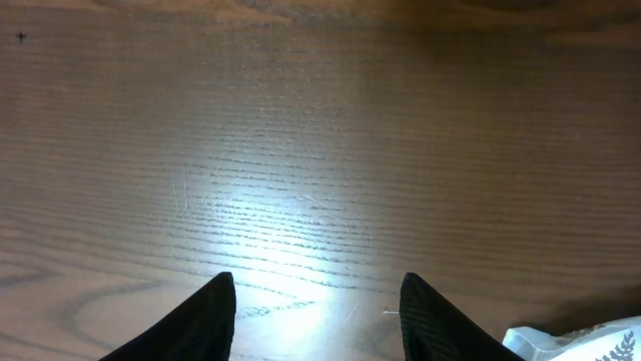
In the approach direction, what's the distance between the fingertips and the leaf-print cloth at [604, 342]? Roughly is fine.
7 cm ahead.
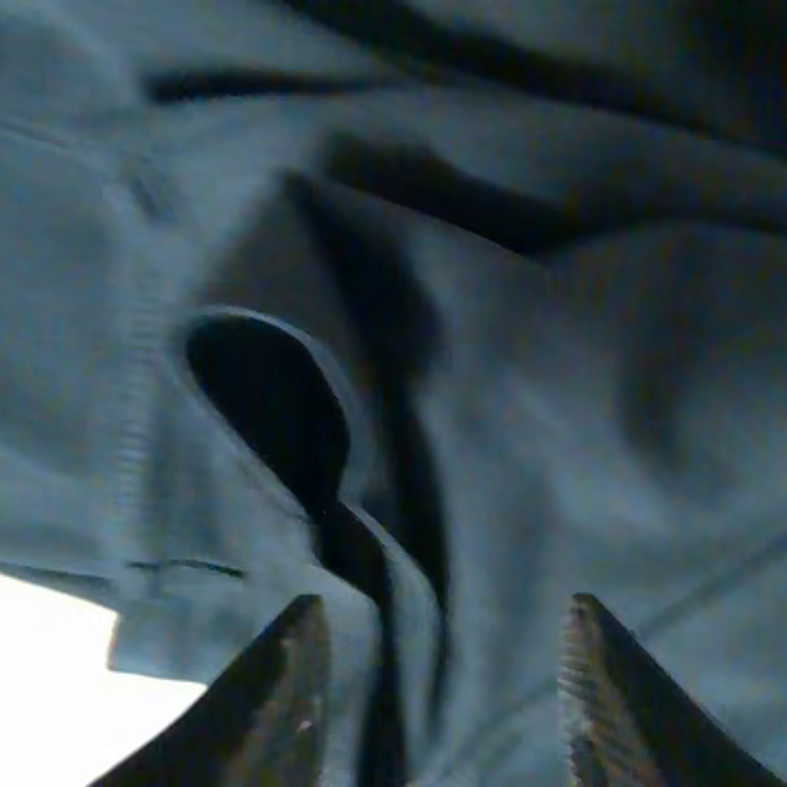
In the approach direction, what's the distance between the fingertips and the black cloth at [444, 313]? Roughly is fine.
7 cm ahead.
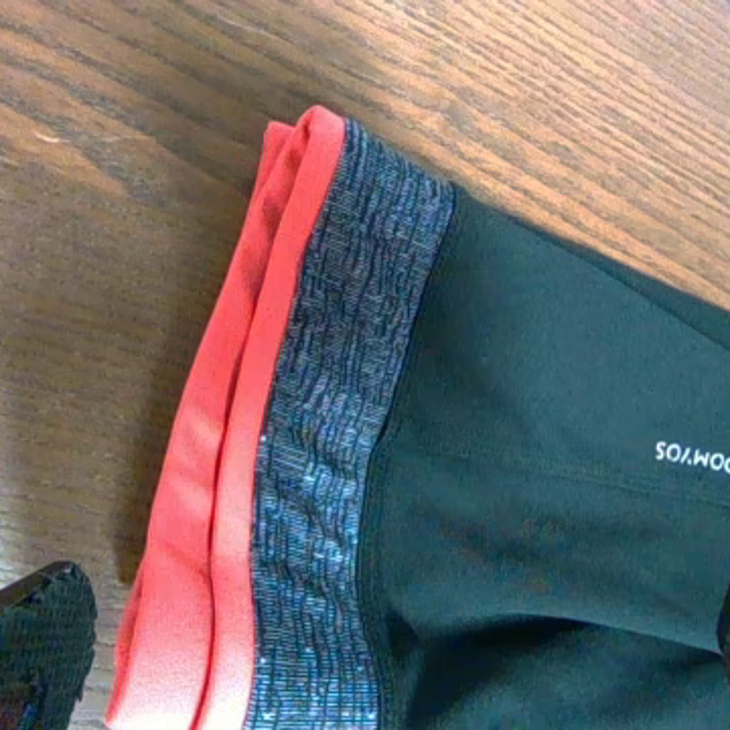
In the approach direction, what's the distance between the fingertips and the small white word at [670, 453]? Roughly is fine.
14 cm ahead.
